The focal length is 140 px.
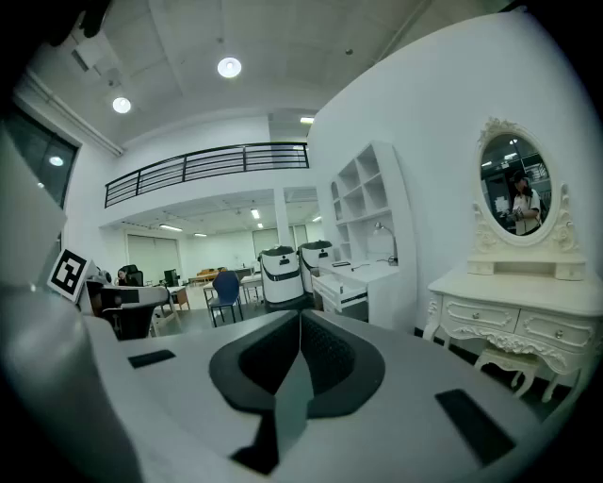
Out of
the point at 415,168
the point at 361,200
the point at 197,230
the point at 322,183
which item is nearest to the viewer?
the point at 415,168

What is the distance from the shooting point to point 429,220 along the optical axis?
88.0cm

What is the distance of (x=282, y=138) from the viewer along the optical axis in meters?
3.930

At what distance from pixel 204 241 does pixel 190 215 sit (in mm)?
2341

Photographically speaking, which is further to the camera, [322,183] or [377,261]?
[322,183]

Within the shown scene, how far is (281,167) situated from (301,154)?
685 mm

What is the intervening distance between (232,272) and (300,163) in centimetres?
286.6

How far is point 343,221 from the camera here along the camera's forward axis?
1720mm

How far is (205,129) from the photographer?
287.8 cm

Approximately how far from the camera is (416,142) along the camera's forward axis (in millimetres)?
807

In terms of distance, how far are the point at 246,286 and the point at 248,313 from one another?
65.1 centimetres

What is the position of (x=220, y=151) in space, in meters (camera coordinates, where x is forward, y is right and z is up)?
(2.827, -1.923, 2.167)

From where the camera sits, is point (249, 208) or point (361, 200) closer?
point (361, 200)

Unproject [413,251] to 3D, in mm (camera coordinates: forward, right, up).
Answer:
(1029, 972, -87)

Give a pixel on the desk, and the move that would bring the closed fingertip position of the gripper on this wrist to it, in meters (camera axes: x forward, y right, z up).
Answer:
[354, 283], offset (0.963, 0.446, -0.285)

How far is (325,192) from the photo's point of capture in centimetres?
265.8

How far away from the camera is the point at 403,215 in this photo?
1.017m

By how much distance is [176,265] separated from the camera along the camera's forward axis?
5704mm
